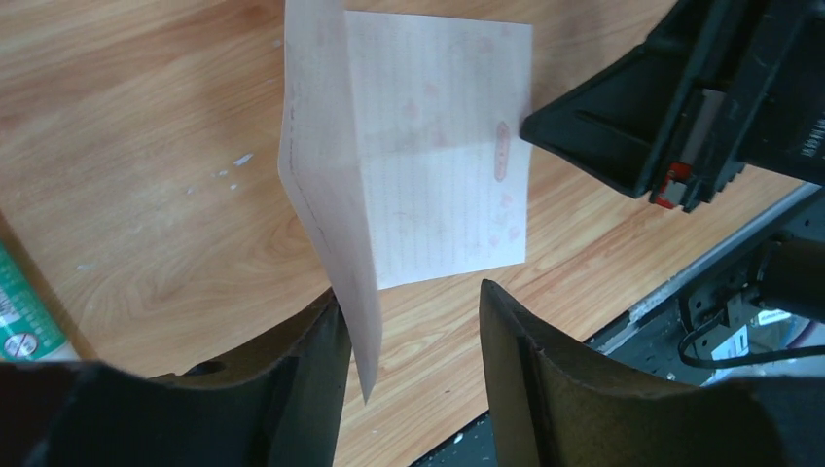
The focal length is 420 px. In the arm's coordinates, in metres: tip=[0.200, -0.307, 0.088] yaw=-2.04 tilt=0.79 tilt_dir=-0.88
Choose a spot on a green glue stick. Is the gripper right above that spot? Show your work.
Green glue stick: pixel (32, 340)
Spot straight below the gripper: (359, 243)
Error right in the image: about -0.134 m
Error up in the image: about -0.027 m
Image right, in the arm's axes = (cos(yaw), sin(yaw)) = (cos(-2.04), sin(-2.04)) = (-0.452, -0.892)
Image up, in the arm's axes = (-sin(yaw), cos(yaw)) = (0.892, -0.452)
Move = error right * image right + error up * image up = -0.134 * (-0.452, -0.892) + (-0.027) * (0.892, -0.452) = (0.036, 0.132) m
Target = tip + move = (0.200, -0.307) + (0.036, 0.132) = (0.236, -0.175) m
Distance to move = sqrt(0.036^2 + 0.132^2) = 0.137 m
Lined up (within 0.02 m)? 0.137 >= 0.02, so no
